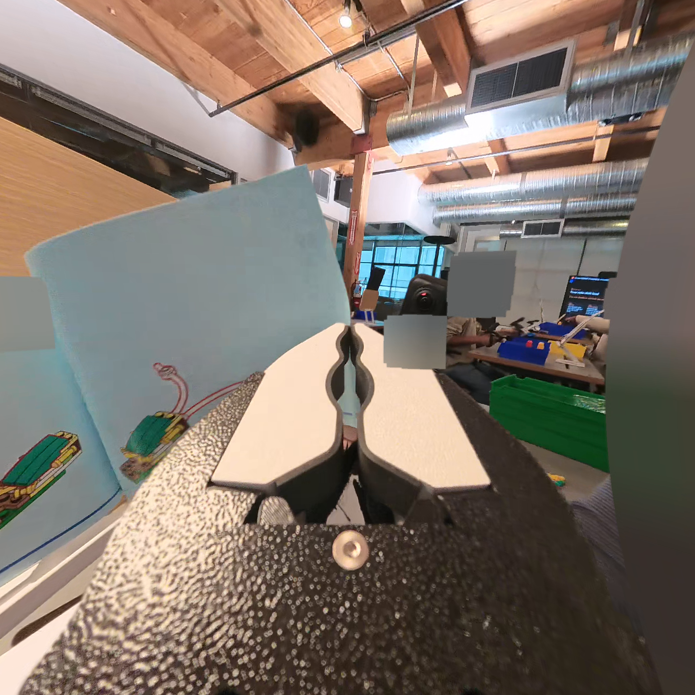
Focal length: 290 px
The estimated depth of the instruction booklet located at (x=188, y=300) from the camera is 13.8 centimetres.
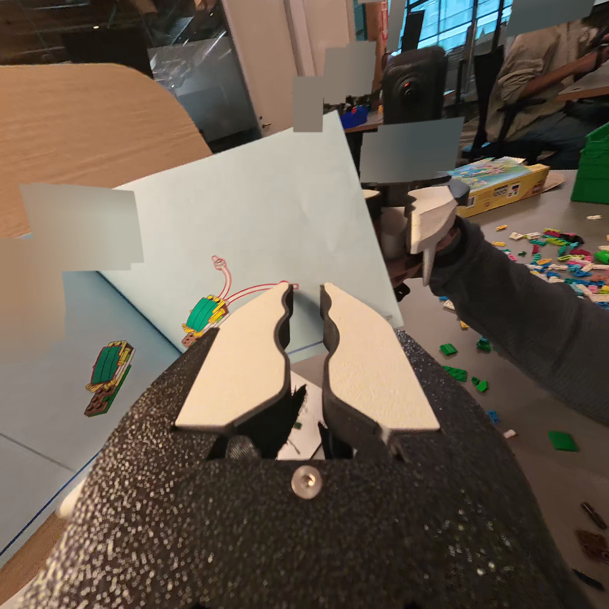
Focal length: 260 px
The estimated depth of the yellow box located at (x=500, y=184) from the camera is 60.0 centimetres.
